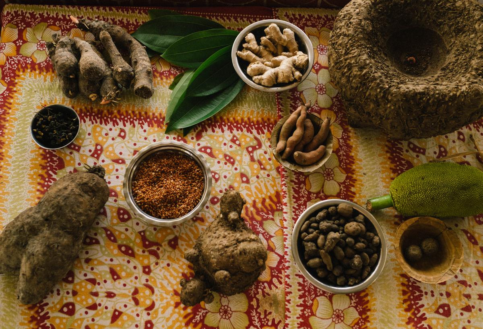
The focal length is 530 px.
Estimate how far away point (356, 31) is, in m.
0.813
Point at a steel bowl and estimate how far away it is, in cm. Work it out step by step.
Pixel: (300, 253)
Edges: (296, 221), (377, 276)
Size in the image = √((377 - 296)² + (276 - 221)²) = 98 px
Actual size ≈ 15.4 cm
Depth = focal length × actual size / size in the image = 530 × 15.4 / 98 = 83.3 cm
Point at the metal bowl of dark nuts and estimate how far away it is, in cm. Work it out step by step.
Pixel: (339, 246)
Edges: (302, 213), (374, 279)
Size in the image = √((374 - 302)² + (279 - 213)²) = 98 px
Actual size ≈ 15.4 cm
Depth = focal length × actual size / size in the image = 530 × 15.4 / 98 = 83.3 cm
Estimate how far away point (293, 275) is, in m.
0.861
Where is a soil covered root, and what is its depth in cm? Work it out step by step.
Pixel: (224, 255)
Edges: (192, 305), (244, 201)
Size in the image = √((244 - 192)² + (305 - 201)²) = 116 px
Actual size ≈ 17.6 cm
Depth = focal length × actual size / size in the image = 530 × 17.6 / 116 = 80.4 cm
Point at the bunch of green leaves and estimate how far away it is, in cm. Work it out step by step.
Pixel: (199, 61)
Edges: (173, 11), (211, 115)
Size in the image = √((211 - 173)² + (115 - 11)²) = 111 px
Actual size ≈ 19.4 cm
Depth = focal length × actual size / size in the image = 530 × 19.4 / 111 = 92.6 cm
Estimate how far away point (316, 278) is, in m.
0.827
